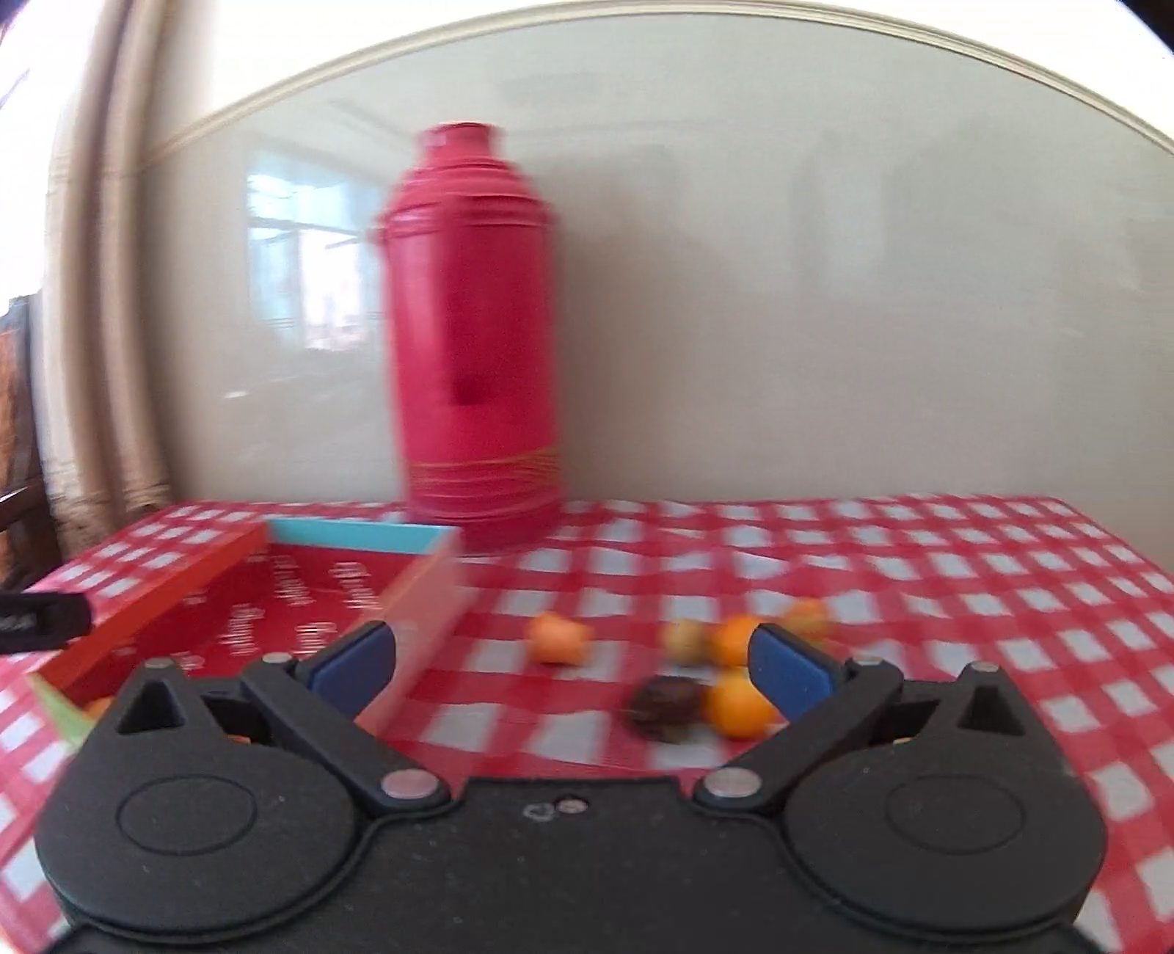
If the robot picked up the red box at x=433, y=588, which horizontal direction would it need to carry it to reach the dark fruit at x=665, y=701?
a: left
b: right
b

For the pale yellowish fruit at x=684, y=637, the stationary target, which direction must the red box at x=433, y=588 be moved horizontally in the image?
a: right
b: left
a

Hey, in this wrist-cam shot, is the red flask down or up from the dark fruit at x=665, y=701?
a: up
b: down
a

